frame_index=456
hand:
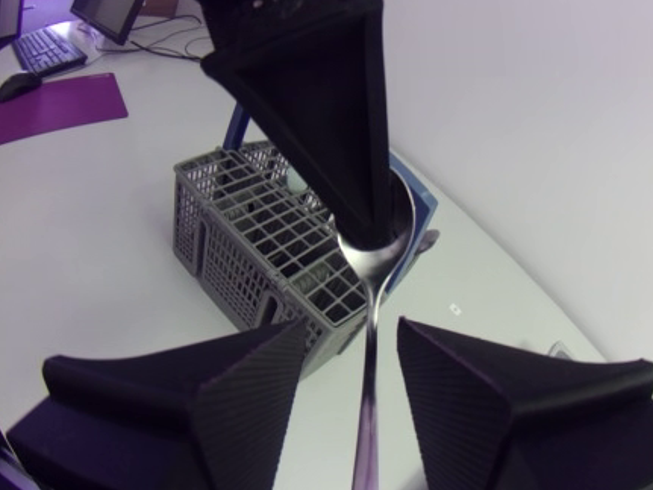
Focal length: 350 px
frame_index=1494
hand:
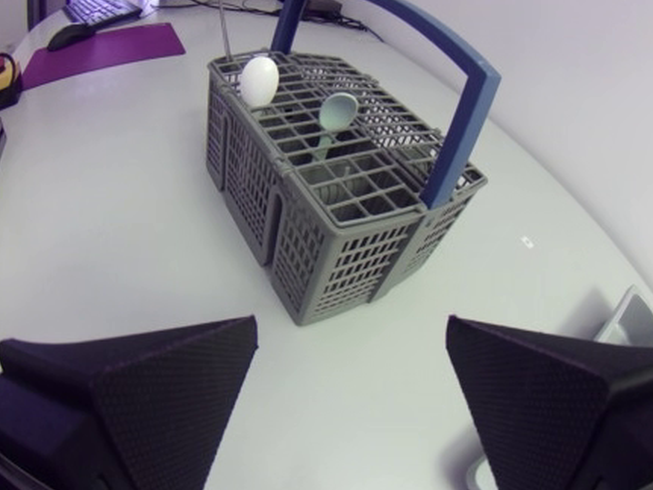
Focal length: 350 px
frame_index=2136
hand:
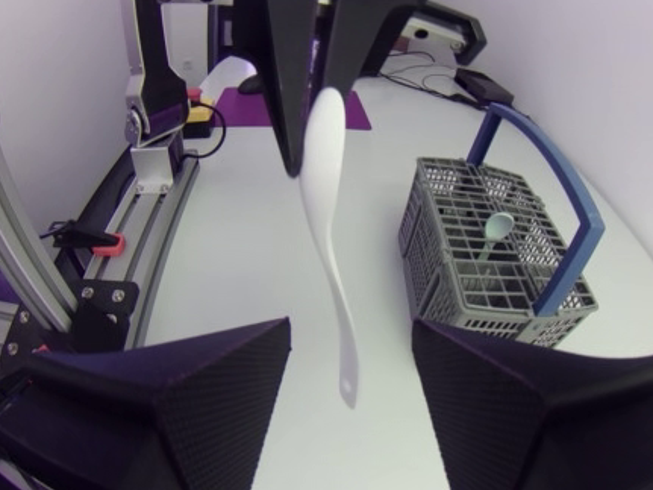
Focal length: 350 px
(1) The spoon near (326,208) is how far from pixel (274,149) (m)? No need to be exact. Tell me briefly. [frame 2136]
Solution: Just about 0.53 m.
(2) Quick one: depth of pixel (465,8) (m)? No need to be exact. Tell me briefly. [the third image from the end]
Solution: Maybe 0.55 m.
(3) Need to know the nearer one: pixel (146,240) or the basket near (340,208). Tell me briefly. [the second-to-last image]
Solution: It's the basket near (340,208).
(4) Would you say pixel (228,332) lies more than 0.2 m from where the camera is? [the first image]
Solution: yep
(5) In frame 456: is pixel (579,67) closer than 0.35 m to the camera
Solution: nope
